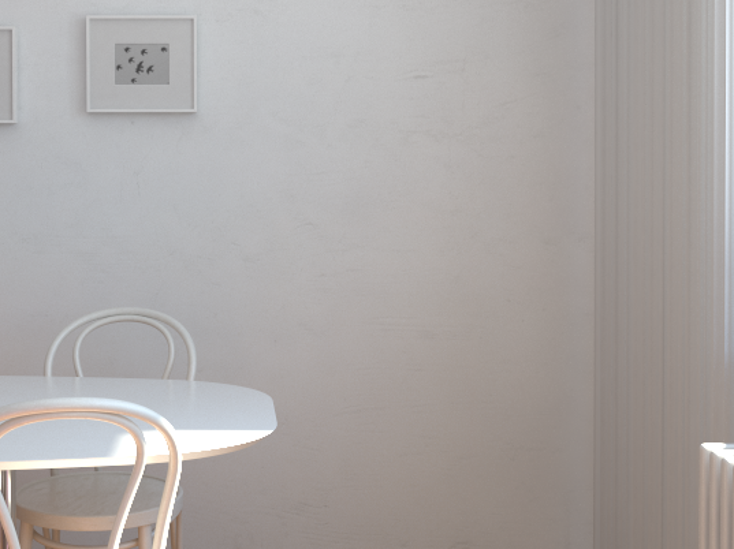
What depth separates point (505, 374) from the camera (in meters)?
3.58

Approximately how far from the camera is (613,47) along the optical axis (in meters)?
3.20

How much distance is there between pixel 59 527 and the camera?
2.66 metres

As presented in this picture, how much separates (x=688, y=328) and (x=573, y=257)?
87 centimetres

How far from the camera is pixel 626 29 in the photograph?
3063 mm

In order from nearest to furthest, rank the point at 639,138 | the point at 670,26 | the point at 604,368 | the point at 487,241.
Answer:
the point at 670,26, the point at 639,138, the point at 604,368, the point at 487,241

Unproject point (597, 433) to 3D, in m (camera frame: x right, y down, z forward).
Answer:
(0.62, 0.43, 3.40)

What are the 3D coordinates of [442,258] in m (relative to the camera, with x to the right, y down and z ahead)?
(0.21, -0.05, 3.53)

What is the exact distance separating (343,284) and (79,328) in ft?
2.52

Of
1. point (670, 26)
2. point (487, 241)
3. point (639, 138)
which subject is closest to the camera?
point (670, 26)

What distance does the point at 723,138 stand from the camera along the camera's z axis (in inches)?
99.3

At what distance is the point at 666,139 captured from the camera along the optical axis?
2842mm

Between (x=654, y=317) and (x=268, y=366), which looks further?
(x=268, y=366)

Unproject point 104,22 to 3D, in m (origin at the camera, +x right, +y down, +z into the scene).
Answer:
(-0.74, -0.71, 3.32)

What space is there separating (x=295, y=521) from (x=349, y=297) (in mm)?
667

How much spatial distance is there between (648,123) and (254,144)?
1099 mm

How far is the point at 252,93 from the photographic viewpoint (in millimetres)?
3430

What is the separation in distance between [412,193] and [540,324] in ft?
1.74

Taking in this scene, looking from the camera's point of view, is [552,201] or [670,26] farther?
[552,201]

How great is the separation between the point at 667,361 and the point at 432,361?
861 millimetres

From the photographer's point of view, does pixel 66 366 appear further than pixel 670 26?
Yes

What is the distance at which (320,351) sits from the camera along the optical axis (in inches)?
138

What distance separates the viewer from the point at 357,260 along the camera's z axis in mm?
3506
